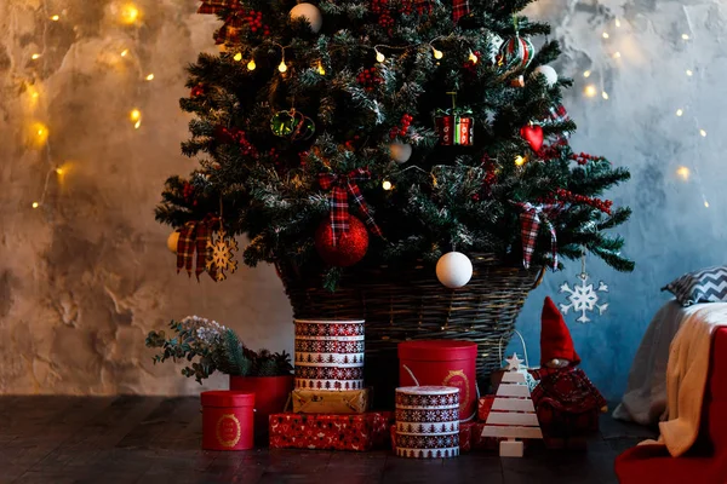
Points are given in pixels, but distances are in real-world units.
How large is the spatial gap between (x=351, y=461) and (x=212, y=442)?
41 cm

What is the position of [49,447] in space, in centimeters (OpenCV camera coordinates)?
(-85, 56, 284)

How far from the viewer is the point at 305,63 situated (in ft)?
9.48

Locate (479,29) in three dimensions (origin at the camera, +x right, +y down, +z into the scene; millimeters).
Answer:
(325, -597, 2945)

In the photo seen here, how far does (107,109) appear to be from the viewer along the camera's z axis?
3.89 meters

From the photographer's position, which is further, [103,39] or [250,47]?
[103,39]

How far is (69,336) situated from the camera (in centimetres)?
389

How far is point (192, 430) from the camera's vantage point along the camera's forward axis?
312 cm

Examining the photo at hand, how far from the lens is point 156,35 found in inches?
152

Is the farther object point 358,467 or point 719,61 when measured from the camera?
point 719,61

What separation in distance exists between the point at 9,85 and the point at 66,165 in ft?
1.27

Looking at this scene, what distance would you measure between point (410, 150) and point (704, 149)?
136 cm

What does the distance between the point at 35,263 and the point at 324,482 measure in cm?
194

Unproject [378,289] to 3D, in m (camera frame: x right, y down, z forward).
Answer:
(0.04, 0.13, 2.90)

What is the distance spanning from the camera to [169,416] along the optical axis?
3359 mm

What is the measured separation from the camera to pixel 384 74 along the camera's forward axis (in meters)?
2.76

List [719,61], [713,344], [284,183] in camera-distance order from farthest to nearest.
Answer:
1. [719,61]
2. [284,183]
3. [713,344]

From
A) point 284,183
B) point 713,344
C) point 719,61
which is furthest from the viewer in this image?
point 719,61

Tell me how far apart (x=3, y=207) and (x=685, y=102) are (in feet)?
8.29

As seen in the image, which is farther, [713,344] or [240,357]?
[240,357]

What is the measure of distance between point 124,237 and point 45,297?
37cm

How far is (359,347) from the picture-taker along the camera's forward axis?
2.84 metres

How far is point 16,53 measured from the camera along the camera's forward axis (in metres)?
3.96
